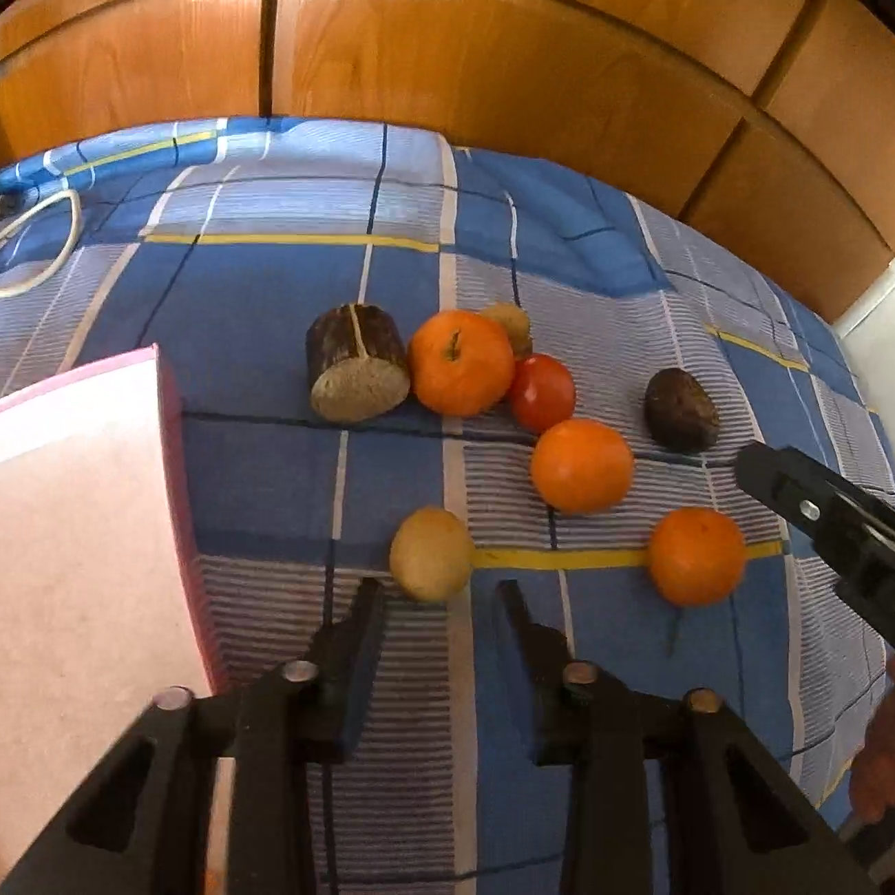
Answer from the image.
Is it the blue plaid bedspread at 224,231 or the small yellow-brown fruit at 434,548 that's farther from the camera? The blue plaid bedspread is further.
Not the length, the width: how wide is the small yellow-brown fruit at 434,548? Looks like 2.4 centimeters.
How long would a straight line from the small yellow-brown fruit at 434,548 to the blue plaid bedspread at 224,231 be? Looks like 19.3 centimeters.
